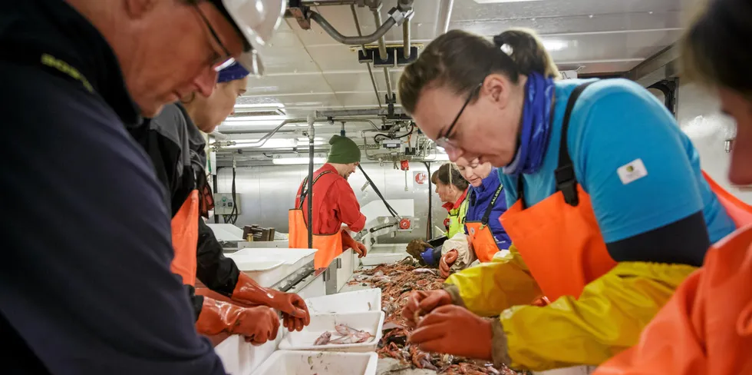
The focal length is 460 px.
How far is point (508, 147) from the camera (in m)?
0.995
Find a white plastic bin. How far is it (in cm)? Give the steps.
Location: (328, 325)
Edges: (279, 343), (383, 324)
Span in the image = √((383 - 279)² + (343 - 324)²) = 106 px
Physical span ≈ 36.2 cm
Distance = focal length × physical span / span in the image = 460 × 36.2 / 106 = 157.1 cm
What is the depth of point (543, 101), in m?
0.935
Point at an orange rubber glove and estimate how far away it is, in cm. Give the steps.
Location: (238, 321)
Edges: (199, 315), (278, 327)
Span in the image = √((278 - 199)² + (327 - 315)²) = 80 px
Physical span ≈ 20.6 cm
Distance = focal length × physical span / span in the image = 460 × 20.6 / 80 = 118.5 cm
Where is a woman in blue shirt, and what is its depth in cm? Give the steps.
Location: (560, 203)
Edges: (500, 34), (611, 355)
Span in the image = √((611 - 500)² + (355 - 34)²) = 340 px
Physical span ≈ 65.2 cm
Distance = focal length × physical span / span in the image = 460 × 65.2 / 340 = 88.2 cm
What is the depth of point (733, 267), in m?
0.618
